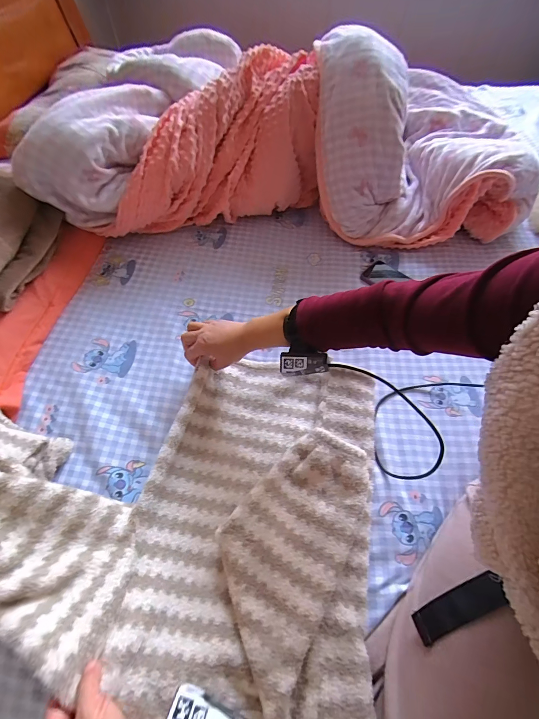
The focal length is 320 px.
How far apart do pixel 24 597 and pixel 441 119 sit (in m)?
1.315

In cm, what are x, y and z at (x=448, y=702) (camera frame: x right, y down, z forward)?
(18.1, 34.7, 33.4)

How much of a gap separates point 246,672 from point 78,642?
0.194 metres

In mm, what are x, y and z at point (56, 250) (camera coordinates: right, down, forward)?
(-484, -249, 729)

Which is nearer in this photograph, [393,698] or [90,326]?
[393,698]

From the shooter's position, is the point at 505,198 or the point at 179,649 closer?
the point at 179,649

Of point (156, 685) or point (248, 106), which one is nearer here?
point (156, 685)

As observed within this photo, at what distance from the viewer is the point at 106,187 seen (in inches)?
27.75

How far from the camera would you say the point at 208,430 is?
1.765 ft

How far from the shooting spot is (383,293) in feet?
1.270

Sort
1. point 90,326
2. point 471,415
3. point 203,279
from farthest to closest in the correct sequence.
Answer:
point 203,279, point 90,326, point 471,415

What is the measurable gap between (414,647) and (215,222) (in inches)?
35.65

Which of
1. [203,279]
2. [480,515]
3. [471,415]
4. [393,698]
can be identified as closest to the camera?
[480,515]

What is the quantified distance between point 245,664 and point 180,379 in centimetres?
42.0

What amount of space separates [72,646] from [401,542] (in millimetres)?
425

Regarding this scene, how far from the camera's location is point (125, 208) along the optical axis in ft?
2.442

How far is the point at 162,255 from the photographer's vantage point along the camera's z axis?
810 millimetres

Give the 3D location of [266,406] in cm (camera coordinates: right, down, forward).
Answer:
(-0.5, 8.2, 56.8)

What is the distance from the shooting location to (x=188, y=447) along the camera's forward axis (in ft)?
1.720

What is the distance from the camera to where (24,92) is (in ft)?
4.161

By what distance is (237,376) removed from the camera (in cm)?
59.9

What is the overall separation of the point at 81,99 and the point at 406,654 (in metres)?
1.116

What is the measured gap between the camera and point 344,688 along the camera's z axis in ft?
1.243
